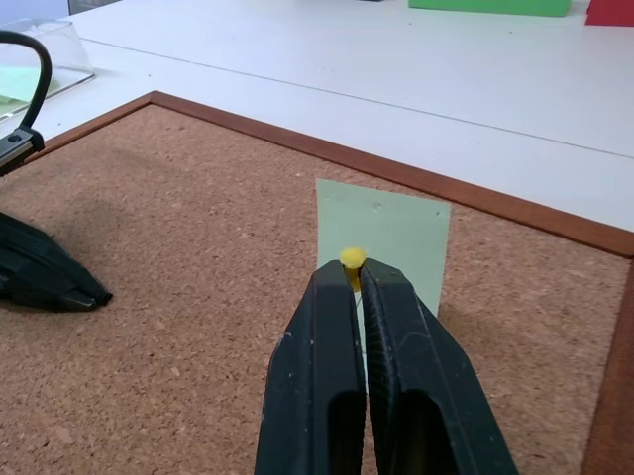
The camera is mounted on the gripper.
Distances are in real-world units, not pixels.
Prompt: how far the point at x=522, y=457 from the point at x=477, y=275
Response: 75mm.

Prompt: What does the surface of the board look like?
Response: Speckled brown cork

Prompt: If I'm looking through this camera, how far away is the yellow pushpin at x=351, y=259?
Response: 102mm.

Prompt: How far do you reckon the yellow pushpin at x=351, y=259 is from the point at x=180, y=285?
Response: 111mm.

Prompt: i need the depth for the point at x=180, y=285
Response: 184mm.

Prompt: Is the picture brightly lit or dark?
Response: Brightly lit

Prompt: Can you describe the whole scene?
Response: A dark gripper holds a small yellow pin over a pale green square of paper on a framed cork board. The board lies on a white surface, with green and red objects at the far edge. Another dark tool with a black cable comes in from the left.

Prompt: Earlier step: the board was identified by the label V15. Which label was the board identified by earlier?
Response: The board was identified by the label V15.

